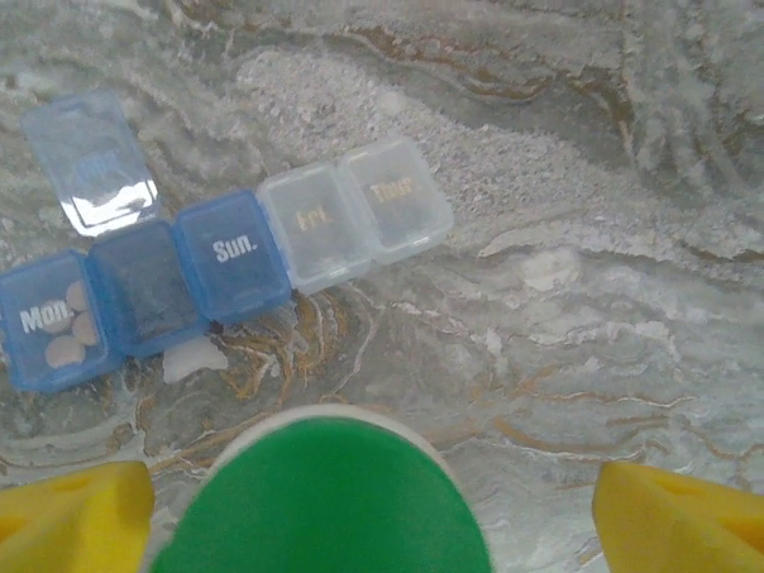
Operator: Suppose something hits the white pill at (195, 363) on the side opposite the white bottle at (321, 512). Does the white pill at (195, 363) move left or right in the image?
Robot: Right
Operator: If a finger tracing straight across the picture must touch the white bottle at (321, 512) before the white pill at (195, 363), does it start from the left or right?
Robot: Right
